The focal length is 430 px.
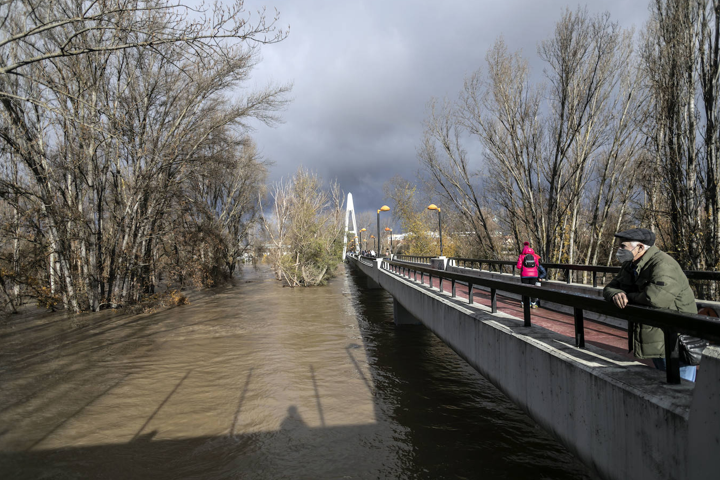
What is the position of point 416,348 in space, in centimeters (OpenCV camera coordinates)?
(177, 340, 1331)

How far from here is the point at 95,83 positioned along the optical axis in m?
17.5

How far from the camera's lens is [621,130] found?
21314 millimetres

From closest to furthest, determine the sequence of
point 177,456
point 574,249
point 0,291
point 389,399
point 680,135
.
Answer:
1. point 177,456
2. point 389,399
3. point 680,135
4. point 0,291
5. point 574,249

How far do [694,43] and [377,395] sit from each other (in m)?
15.3

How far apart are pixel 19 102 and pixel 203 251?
50.2ft

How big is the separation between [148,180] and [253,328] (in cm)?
855

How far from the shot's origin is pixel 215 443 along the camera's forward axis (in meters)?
6.52

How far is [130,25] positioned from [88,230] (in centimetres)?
1327

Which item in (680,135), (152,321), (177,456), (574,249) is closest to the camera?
(177,456)

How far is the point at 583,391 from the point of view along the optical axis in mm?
3469

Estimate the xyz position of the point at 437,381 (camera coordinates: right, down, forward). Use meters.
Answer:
(1.80, 3.30, 9.87)

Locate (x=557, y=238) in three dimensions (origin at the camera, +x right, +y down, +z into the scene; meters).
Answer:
(10.59, -0.10, 22.78)

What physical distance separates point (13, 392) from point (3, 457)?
12.1 feet

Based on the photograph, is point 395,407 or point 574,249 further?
point 574,249

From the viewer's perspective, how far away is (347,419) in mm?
7529

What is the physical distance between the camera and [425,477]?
220 inches

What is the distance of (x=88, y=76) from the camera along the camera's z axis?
1720 cm

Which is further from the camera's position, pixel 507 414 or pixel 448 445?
pixel 507 414

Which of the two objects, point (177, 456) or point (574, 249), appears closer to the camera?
point (177, 456)

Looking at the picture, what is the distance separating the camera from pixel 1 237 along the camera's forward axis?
53.7ft

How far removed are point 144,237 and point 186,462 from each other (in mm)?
16525

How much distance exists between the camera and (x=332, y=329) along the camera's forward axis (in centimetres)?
1640
